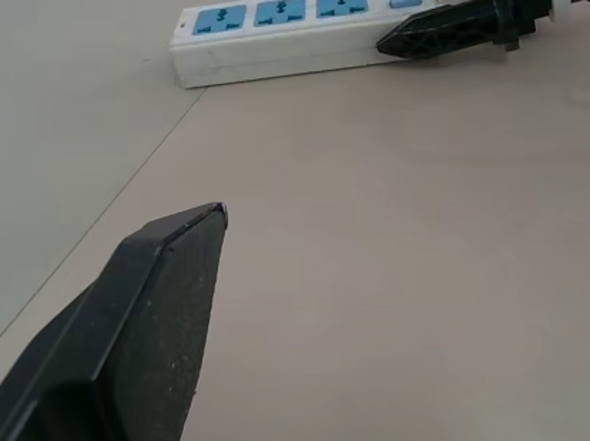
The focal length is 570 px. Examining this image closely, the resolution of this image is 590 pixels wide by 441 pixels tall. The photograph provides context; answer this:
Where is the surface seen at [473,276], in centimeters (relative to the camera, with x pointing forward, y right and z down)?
(24.1, 7.8, 2.5)

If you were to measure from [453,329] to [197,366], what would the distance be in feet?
0.519

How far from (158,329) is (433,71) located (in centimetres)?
32.0

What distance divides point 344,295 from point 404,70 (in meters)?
0.181

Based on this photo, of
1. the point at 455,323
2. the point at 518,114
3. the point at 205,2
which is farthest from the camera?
the point at 205,2

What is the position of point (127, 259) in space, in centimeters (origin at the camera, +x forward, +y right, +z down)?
(7.7, -2.2, 0.5)

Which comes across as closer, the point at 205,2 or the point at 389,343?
the point at 389,343

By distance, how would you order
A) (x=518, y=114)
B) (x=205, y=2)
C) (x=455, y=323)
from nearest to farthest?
(x=455, y=323), (x=518, y=114), (x=205, y=2)

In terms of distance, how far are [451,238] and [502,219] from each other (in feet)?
0.088

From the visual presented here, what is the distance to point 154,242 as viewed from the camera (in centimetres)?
8.0

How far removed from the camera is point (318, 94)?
1.194 feet

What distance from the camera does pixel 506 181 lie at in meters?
0.275

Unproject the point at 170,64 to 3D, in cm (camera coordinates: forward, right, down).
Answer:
(42.9, -9.3, -11.8)

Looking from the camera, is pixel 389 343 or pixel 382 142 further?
pixel 382 142

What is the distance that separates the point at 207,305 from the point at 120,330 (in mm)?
31

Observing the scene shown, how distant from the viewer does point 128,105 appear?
40.0 centimetres

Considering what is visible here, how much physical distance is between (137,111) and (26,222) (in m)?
0.105

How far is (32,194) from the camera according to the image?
1.156 ft

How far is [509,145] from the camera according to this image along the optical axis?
29.3cm

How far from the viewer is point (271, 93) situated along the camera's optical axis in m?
0.377

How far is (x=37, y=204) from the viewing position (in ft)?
1.127

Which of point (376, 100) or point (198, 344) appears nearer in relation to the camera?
point (198, 344)

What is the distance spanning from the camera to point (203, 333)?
0.094 metres
